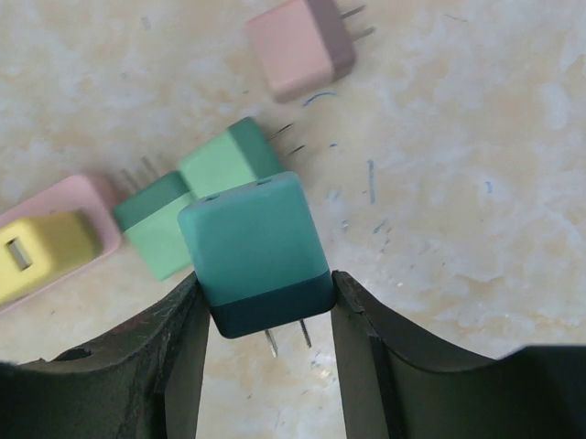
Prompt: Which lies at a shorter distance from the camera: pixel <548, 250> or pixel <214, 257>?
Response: pixel <214, 257>

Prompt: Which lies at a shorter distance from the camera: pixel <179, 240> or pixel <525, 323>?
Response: pixel <179, 240>

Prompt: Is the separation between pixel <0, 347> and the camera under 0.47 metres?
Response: yes

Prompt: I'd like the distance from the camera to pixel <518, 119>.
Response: 0.222 metres

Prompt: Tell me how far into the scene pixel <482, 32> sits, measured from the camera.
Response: 0.218 metres

